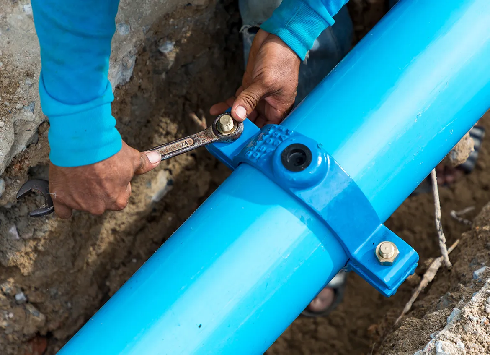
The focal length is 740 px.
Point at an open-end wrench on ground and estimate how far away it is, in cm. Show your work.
Location: (167, 150)
Edges: (16, 198), (242, 123)
Size in the image = √((242 − 16)² + (198 − 123)²) = 238 px
Real size ≈ 29.0 cm
Depth = focal length × real size / size in the image = 740 × 29.0 / 238 = 90.2 cm
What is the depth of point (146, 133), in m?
1.11
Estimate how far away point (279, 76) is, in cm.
93.5
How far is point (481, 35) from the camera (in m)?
0.87
